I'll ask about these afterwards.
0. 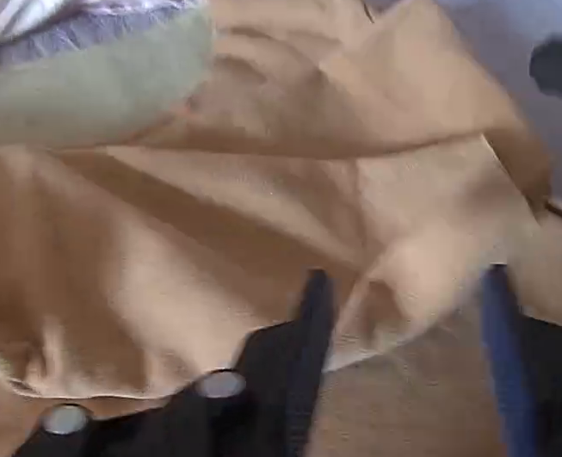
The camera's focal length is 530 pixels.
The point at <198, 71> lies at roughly 0.280 metres from the camera.
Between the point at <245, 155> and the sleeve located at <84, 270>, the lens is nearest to the sleeve located at <84, 270>.
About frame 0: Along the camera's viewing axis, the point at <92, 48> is 0.288 metres out.
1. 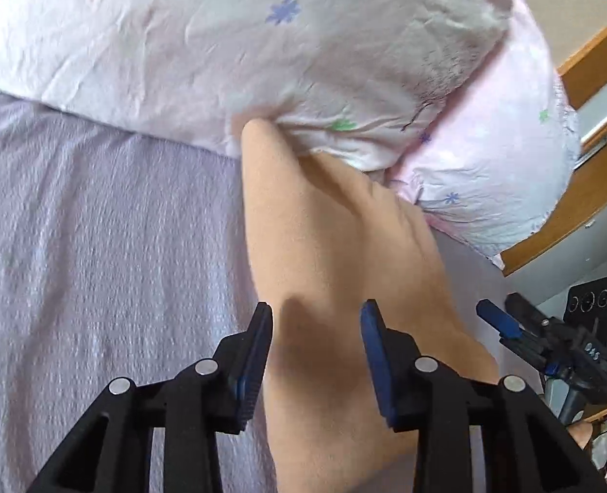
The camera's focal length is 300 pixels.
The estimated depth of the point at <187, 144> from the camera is 0.216 metres.
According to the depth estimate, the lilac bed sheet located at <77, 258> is 0.131 metres from the camera.
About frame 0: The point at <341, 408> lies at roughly 0.182 metres from the camera.
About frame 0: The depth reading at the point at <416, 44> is 0.277 metres.
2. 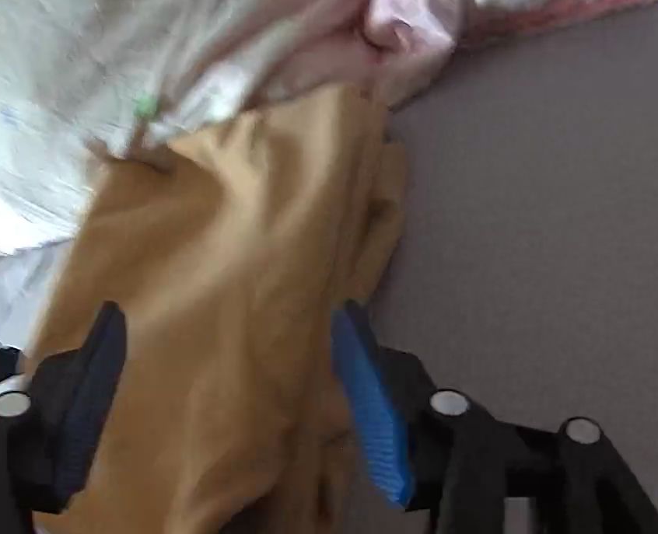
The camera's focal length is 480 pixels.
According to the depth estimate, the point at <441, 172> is 0.224 metres from the camera.
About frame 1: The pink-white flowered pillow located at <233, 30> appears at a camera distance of 0.145 metres.
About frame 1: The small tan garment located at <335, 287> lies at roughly 0.154 metres from the camera.
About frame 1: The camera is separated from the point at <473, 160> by 0.342 metres.
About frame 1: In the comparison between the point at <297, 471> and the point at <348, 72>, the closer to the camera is the point at <297, 471>.
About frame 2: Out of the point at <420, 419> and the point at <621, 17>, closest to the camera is the point at <420, 419>.
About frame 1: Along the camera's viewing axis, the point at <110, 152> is 0.174 metres out.
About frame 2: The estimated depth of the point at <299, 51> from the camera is 0.246 metres.
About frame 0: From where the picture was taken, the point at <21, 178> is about 0.211 metres away.
